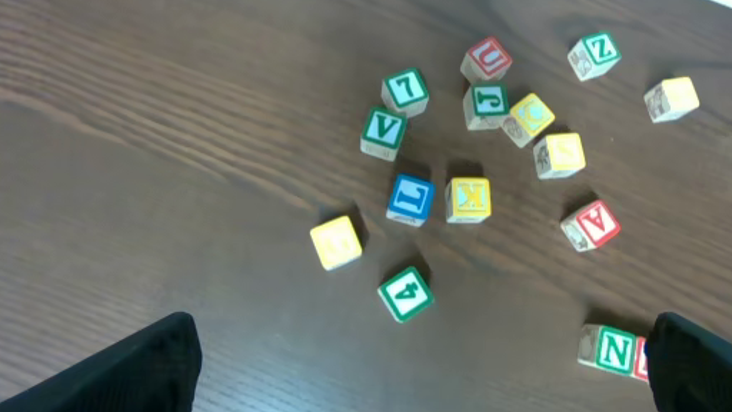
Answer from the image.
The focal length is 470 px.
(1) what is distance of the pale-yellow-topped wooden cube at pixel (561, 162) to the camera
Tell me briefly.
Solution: About 381 mm.
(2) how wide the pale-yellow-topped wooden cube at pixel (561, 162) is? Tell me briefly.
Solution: Just about 38 mm.
